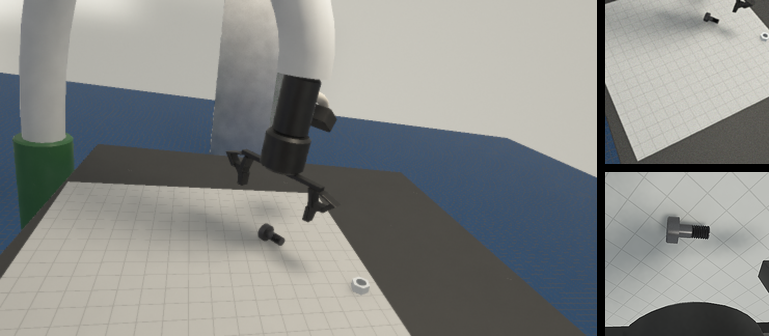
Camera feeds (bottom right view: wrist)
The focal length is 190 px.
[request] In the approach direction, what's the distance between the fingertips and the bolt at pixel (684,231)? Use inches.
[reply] Approx. 1.8 inches.
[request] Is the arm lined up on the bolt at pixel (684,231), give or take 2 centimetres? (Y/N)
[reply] Y.
